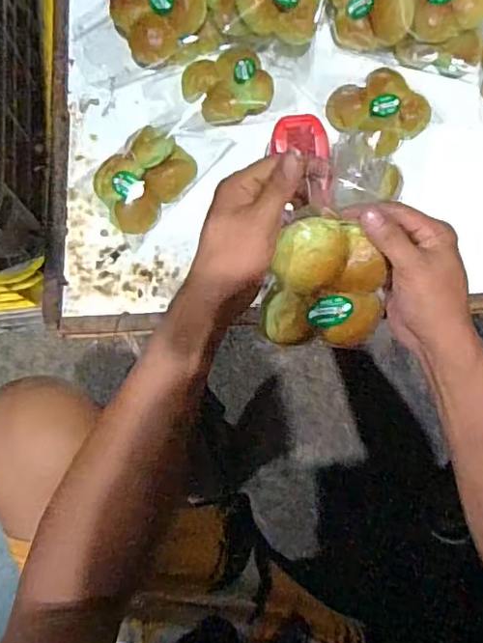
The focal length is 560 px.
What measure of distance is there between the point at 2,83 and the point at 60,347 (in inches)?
17.34

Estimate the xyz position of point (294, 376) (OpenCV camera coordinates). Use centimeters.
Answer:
(8.7, 9.0, 92.6)

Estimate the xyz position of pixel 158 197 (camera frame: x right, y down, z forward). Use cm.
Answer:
(-10.3, -15.6, 70.1)

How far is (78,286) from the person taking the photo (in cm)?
69.5

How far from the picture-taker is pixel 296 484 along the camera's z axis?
889 millimetres

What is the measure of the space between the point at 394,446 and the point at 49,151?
670 millimetres

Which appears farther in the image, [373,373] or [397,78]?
[373,373]

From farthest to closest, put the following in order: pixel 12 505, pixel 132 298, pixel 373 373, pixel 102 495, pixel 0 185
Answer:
pixel 373 373 > pixel 132 298 > pixel 0 185 > pixel 12 505 > pixel 102 495

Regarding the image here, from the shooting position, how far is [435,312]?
1.328ft

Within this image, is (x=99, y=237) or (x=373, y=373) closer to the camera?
(x=99, y=237)

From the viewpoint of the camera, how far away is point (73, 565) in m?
0.372

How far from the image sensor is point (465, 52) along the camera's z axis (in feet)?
2.362

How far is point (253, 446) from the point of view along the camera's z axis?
2.972 ft

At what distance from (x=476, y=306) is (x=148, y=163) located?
43.9 cm

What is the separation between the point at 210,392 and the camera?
926 mm

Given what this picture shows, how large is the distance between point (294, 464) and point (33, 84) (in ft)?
2.177

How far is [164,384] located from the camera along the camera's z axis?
39.9cm

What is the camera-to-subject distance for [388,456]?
2.923 feet

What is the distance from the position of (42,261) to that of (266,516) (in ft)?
1.666

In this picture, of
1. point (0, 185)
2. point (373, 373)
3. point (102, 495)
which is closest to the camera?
point (102, 495)

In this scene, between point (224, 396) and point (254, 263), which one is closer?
point (254, 263)

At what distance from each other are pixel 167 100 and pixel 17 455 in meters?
0.492

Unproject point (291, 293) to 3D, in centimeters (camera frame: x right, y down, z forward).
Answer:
(3.9, -2.1, 43.1)
